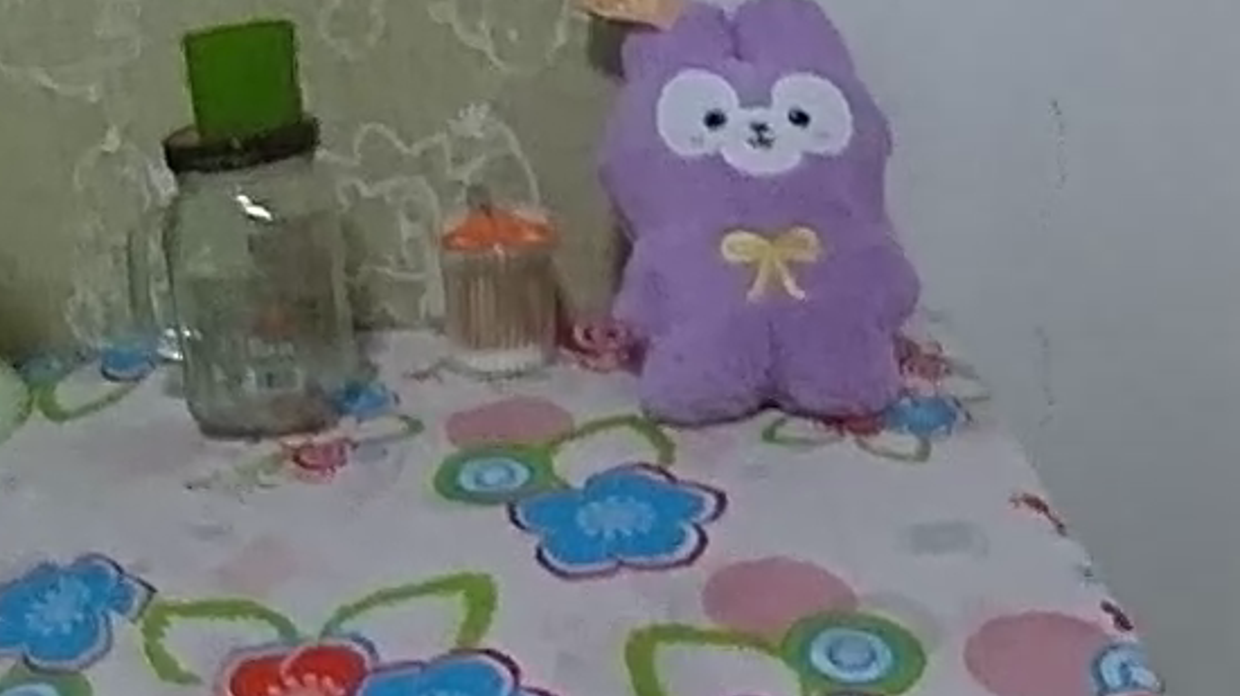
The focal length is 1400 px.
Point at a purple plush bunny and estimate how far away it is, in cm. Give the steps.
Location: (745, 149)
Opposite edges: (627, 225), (885, 198)
Span in pixels = √((885 - 627)² + (225 - 198)²) = 259 px
Physical span ≈ 12.1 cm
Distance = focal length × physical span / span in pixels = 1400 × 12.1 / 259 = 65.4 cm
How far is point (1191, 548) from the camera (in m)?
0.848
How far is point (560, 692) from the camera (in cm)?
44.4
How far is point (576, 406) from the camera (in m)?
0.649
